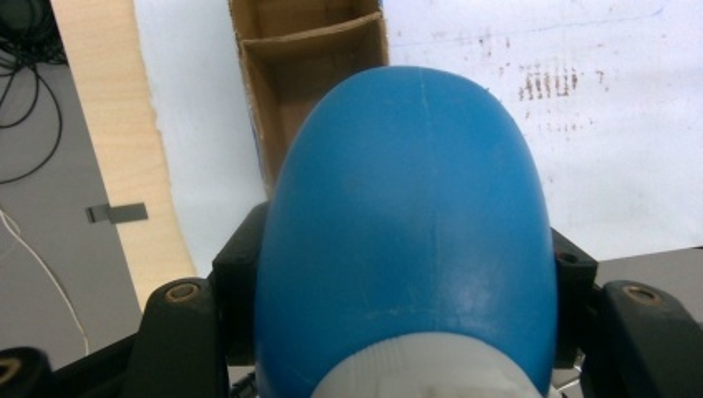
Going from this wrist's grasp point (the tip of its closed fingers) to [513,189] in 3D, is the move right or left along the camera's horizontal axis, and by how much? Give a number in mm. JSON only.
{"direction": "right", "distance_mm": 24}

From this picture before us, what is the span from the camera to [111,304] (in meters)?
1.131

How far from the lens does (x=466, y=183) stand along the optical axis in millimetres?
70

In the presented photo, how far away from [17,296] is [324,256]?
1.481m

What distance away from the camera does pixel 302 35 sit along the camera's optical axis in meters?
0.245

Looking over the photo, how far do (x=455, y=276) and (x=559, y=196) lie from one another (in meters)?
0.473

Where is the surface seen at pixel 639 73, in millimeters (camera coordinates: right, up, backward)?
(355, 155, -439)

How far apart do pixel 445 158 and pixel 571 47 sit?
463 millimetres

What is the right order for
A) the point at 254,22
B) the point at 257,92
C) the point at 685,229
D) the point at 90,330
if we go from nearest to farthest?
the point at 257,92 < the point at 254,22 < the point at 685,229 < the point at 90,330

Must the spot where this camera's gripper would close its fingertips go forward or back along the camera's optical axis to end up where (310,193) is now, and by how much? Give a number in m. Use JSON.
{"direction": "back", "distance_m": 0.041}

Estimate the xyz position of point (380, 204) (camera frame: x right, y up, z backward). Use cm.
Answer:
(0.5, -0.1, -6.8)

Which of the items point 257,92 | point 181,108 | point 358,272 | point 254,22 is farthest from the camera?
point 181,108

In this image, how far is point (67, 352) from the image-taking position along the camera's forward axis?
3.781 feet

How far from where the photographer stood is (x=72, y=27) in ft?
1.290

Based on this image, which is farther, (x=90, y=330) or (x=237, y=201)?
(x=90, y=330)

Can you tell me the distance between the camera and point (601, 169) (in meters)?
0.461

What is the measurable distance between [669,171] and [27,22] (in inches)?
56.43

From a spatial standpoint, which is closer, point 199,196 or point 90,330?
point 199,196

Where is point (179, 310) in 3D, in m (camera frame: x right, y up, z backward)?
(-0.031, -0.020, -0.065)

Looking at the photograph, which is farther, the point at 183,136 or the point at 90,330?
the point at 90,330

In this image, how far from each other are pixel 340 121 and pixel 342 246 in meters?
0.028

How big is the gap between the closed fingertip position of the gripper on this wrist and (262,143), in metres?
0.174

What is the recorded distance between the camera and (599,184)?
1.525 ft

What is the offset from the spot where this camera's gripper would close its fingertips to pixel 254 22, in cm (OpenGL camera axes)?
(-10.2, 17.7, -22.8)

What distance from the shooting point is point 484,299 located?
0.207 feet

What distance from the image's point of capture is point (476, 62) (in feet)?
1.375

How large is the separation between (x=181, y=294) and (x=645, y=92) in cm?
56.9
